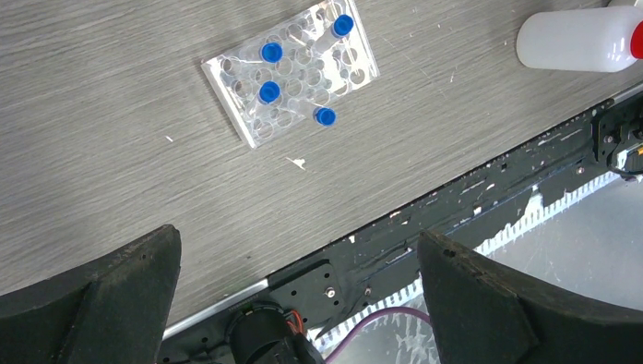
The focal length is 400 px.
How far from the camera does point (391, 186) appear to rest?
1.455ft

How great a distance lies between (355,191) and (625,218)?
509mm

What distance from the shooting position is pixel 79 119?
298 millimetres

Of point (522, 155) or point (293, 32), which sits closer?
point (293, 32)

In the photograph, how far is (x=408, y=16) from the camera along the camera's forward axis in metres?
0.390

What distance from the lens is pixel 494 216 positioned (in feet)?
1.714

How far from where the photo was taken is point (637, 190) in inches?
25.48

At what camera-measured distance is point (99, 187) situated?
318 millimetres

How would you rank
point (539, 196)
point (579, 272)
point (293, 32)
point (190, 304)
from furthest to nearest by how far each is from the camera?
point (579, 272)
point (539, 196)
point (190, 304)
point (293, 32)

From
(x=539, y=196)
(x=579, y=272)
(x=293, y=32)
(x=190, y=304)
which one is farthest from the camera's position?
(x=579, y=272)

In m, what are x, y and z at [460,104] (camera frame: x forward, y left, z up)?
(0.449, -0.154, 0.085)

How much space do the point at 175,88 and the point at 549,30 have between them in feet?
1.234

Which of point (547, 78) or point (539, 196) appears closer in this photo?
point (547, 78)

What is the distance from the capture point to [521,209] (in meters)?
0.541

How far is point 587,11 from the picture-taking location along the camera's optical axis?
0.396 m

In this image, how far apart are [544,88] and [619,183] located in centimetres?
24.8

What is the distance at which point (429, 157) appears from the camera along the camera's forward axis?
453 millimetres

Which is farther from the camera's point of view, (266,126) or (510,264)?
(510,264)

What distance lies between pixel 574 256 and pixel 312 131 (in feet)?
1.622

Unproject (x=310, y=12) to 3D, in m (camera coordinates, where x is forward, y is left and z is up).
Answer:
(0.342, 0.010, 0.145)

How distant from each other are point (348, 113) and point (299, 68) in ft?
0.251

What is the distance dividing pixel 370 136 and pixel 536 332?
1.136 feet

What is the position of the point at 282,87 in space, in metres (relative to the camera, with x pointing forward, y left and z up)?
(0.334, 0.033, 0.079)
